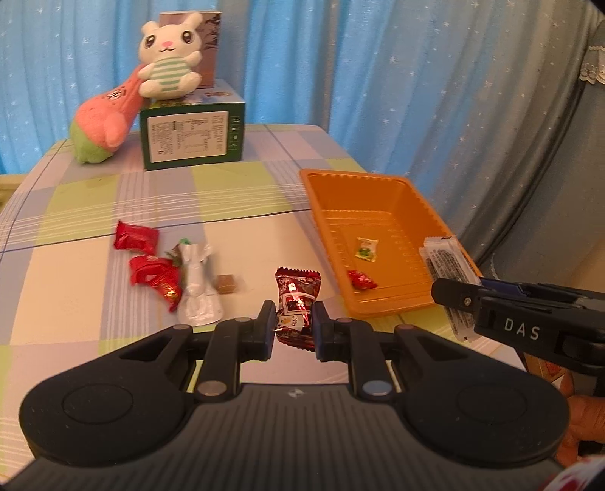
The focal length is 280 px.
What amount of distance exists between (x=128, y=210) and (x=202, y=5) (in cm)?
63.3

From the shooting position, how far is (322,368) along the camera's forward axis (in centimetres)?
27.7

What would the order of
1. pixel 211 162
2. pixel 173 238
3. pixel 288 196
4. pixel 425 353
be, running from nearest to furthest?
pixel 425 353 → pixel 173 238 → pixel 288 196 → pixel 211 162

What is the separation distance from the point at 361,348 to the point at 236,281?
0.925 feet

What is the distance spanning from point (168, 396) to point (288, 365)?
0.795 feet

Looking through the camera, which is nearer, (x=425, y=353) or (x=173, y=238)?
(x=425, y=353)

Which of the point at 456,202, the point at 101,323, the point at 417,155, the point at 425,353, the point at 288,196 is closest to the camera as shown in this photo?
the point at 425,353

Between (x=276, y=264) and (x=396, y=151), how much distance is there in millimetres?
763

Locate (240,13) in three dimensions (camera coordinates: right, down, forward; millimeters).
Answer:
(-138, -569, 536)

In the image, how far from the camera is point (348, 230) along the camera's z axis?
45.5 centimetres

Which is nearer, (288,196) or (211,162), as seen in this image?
(288,196)

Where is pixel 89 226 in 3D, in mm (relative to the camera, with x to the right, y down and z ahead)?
(-322, -20, 359)

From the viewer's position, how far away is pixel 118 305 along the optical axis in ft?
0.924

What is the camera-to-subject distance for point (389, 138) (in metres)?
0.864

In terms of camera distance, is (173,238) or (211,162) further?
(211,162)

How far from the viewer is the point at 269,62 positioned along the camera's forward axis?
0.733m

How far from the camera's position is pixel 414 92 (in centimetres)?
76.7

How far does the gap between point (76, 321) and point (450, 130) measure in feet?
3.812

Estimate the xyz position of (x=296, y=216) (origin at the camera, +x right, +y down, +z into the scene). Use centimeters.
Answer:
(0.2, -3.6, 45.9)

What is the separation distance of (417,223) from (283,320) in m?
0.380

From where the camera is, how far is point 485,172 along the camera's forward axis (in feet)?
2.978

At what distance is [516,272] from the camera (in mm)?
944

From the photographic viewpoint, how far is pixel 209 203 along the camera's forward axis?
0.443 metres
